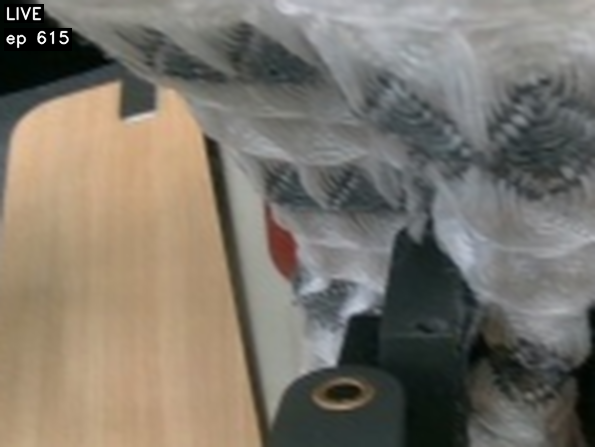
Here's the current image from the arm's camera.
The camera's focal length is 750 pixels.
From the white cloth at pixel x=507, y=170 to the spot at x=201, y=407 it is 27.5 centimetres.
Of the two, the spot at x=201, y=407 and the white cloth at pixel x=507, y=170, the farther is the spot at x=201, y=407.
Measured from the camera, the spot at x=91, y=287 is 38.0 centimetres away.
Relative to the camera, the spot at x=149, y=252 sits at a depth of 38.3 centimetres.
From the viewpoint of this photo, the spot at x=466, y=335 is 7.5 centimetres away.
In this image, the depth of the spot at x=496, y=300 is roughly 7.7 centimetres.
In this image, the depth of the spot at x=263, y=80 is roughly 7.5 centimetres.
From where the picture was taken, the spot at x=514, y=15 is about 5.8 centimetres away.
